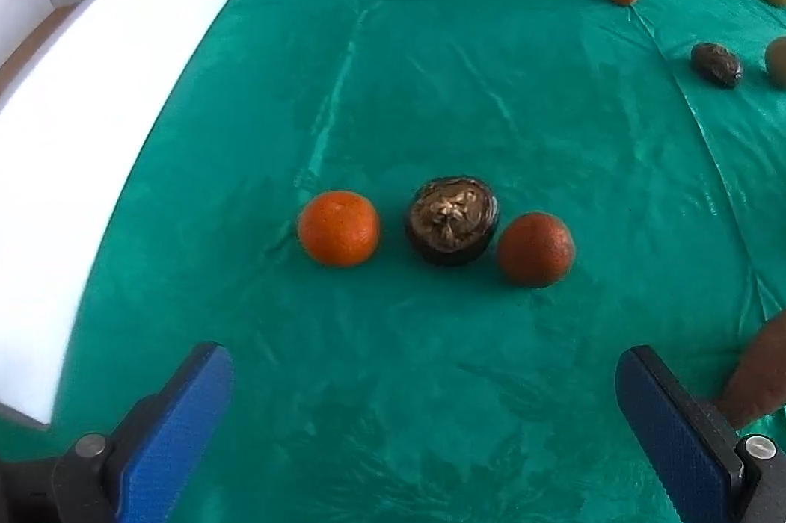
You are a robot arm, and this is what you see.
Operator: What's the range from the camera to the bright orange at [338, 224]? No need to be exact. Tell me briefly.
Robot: Estimated at 19 centimeters.
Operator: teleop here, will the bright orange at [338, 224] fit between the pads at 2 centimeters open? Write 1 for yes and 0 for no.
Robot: 0
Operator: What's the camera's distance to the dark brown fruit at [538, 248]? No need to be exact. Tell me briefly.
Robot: Maybe 18 centimeters.
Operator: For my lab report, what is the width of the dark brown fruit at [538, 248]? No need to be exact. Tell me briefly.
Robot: 3 centimeters
